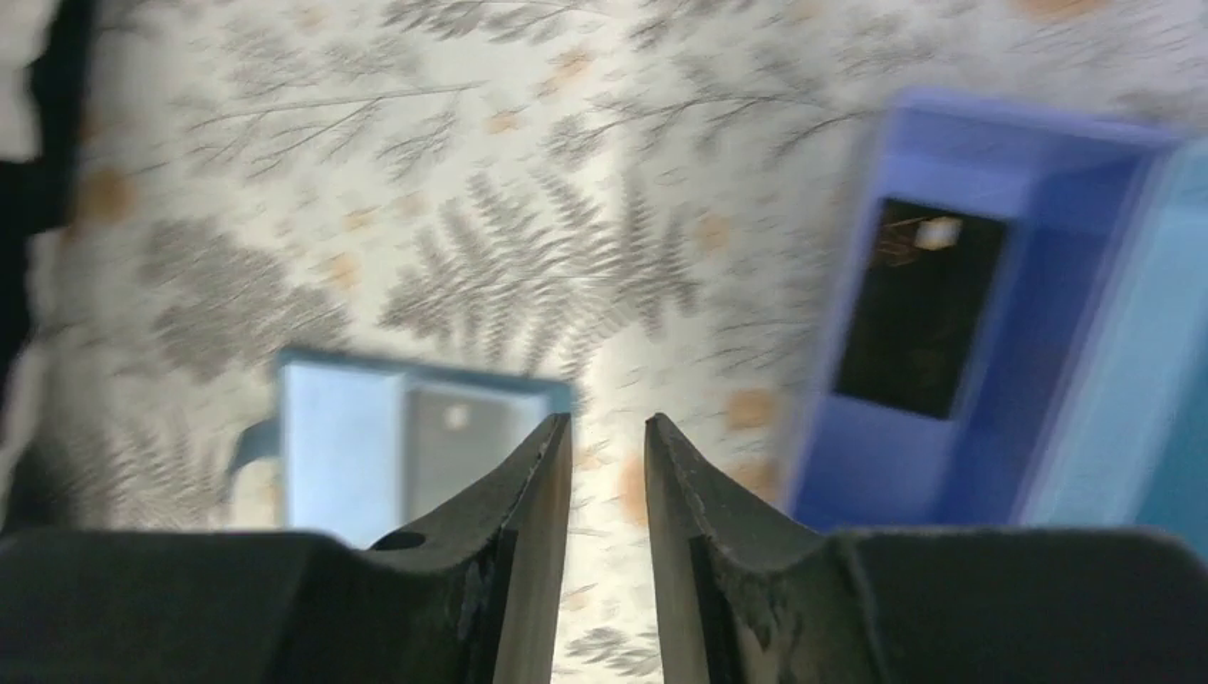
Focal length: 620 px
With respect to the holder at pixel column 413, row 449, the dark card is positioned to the right in the frame.
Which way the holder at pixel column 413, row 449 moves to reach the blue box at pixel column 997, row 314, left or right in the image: right.
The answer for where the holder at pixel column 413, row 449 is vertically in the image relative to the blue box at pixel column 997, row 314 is down.
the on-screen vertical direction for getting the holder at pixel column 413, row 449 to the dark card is up
